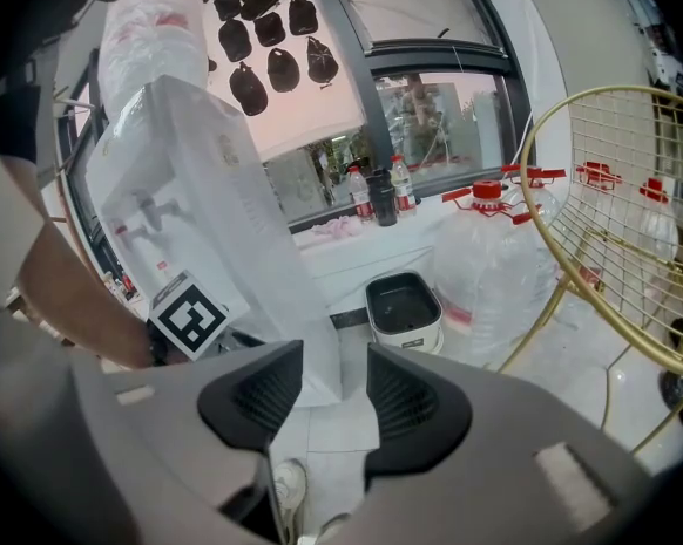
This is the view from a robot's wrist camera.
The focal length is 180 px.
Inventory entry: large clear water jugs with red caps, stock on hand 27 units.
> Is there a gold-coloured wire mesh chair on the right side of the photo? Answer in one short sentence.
Yes, there is a gold-coloured wire mesh chair on the right.
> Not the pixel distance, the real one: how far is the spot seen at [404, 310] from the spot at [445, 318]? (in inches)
6.5 inches
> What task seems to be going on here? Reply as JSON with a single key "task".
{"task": "handling a large translucent white bag with a hand-held gripper"}
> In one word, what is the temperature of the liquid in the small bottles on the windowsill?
Unknown
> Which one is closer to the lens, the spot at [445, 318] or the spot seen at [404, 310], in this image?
the spot at [445, 318]
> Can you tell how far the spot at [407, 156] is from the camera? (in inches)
29.8 inches
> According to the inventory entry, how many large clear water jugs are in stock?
27 units
